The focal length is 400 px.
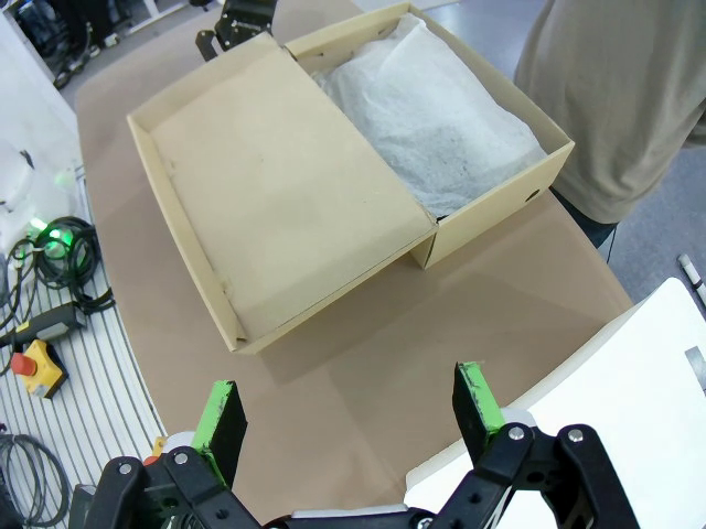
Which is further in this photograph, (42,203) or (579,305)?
(42,203)

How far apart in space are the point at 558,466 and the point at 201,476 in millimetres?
93

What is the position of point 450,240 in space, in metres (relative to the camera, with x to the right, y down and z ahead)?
(0.108, -0.035, 0.432)

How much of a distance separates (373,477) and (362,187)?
12.22 inches

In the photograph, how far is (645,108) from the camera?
0.409 meters

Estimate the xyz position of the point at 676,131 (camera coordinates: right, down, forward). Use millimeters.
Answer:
(464, -202, 410)

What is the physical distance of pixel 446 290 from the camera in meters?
0.467

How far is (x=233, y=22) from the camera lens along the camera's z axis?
452 millimetres

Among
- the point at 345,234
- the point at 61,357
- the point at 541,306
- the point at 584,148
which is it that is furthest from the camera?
the point at 61,357

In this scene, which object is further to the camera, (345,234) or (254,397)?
(254,397)

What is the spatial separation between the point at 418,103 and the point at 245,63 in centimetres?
22.9

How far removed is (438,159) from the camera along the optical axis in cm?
42.8

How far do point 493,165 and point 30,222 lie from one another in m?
0.796

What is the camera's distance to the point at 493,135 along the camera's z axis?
0.402 meters

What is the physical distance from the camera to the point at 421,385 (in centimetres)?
43.1

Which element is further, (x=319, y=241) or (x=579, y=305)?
(x=579, y=305)

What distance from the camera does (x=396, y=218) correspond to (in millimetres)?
383

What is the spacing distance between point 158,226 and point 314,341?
11.13 inches

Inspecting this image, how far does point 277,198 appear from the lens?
15.87 inches

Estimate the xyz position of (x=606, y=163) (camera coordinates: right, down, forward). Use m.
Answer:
(0.401, -0.173, 0.528)

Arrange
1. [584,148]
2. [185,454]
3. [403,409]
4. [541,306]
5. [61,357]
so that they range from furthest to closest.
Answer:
1. [61,357]
2. [584,148]
3. [541,306]
4. [403,409]
5. [185,454]

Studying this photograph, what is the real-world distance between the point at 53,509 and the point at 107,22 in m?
2.793

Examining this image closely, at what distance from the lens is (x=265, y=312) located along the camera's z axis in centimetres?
37.7
